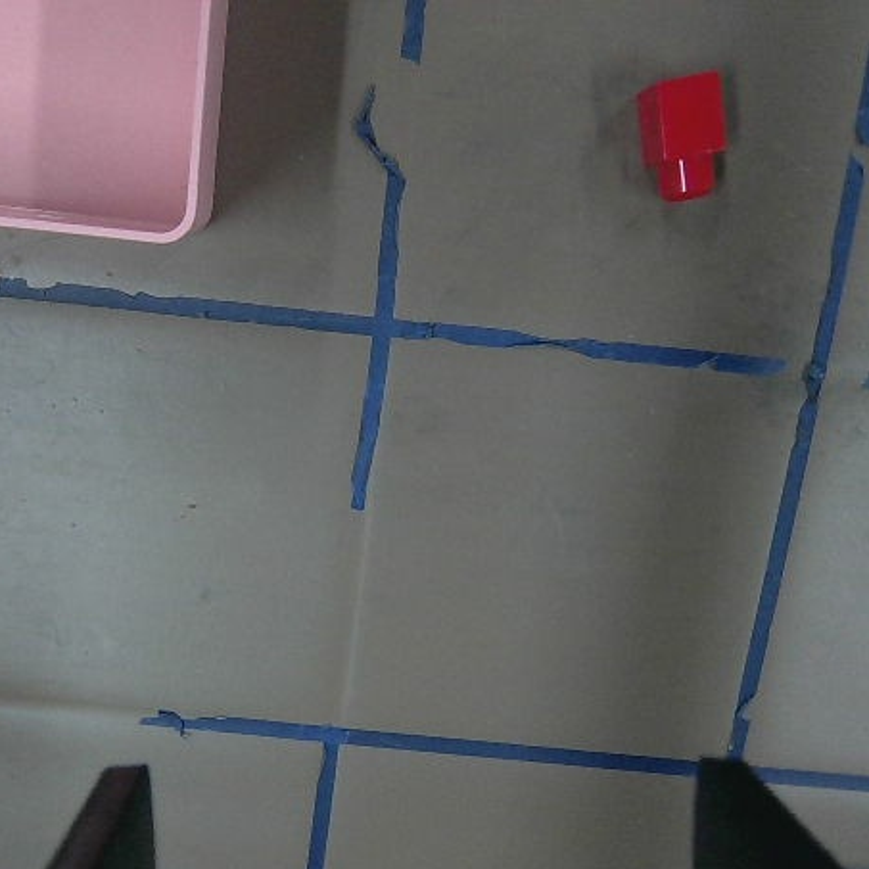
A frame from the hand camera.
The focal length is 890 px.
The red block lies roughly 37.9 centimeters from the fingertips.
